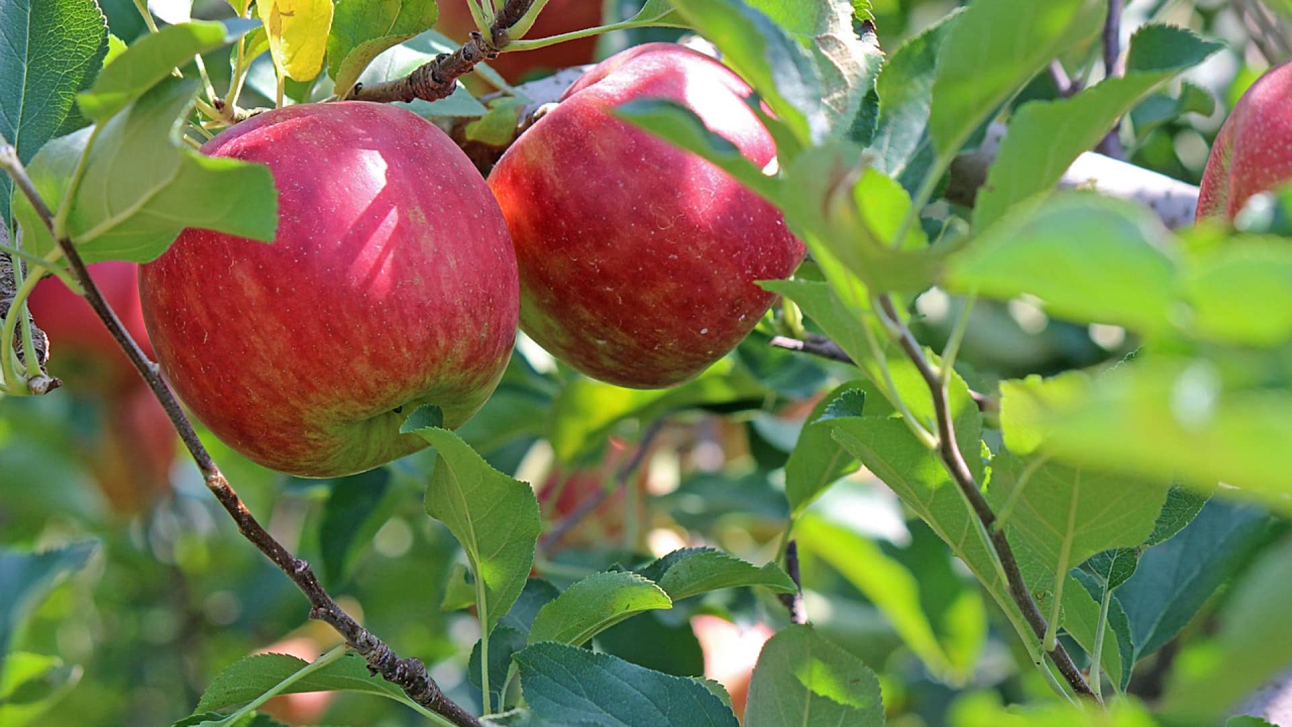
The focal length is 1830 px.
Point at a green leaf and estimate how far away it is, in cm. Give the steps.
Position in the image: (146, 185)
Edge pixels: (17, 200), (273, 180)
Apparent size = sqrt((273 - 17)^2 + (200 - 180)^2) = 257 px
Actual size: about 4.8 cm
Distance from the camera = focal length * actual size / apparent size = 1830 * 4.8 / 257 = 34.2 cm
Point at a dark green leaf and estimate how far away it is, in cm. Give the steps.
Position in the image: (484, 519)
Edge pixels: (424, 408), (517, 596)
Apparent size = sqrt((517 - 424)^2 + (596 - 408)^2) = 210 px
Actual size: about 4.7 cm
Distance from the camera = focal length * actual size / apparent size = 1830 * 4.7 / 210 = 41.0 cm
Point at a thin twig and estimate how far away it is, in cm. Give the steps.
Position in the image: (977, 497)
Edge pixels: (884, 295), (1082, 695)
Apparent size = sqrt((1082 - 884)^2 + (695 - 295)^2) = 446 px
Actual size: about 8.3 cm
Distance from the camera = focal length * actual size / apparent size = 1830 * 8.3 / 446 = 34.1 cm
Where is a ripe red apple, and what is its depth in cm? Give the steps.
Position in the image: (339, 294)
Edge pixels: (223, 439), (457, 149)
Apparent size = sqrt((457 - 223)^2 + (439 - 149)^2) = 373 px
Actual size: about 8.1 cm
Distance from the camera = focal length * actual size / apparent size = 1830 * 8.1 / 373 = 39.7 cm
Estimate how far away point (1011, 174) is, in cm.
30.9
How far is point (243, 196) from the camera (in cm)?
33.6
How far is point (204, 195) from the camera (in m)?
0.34
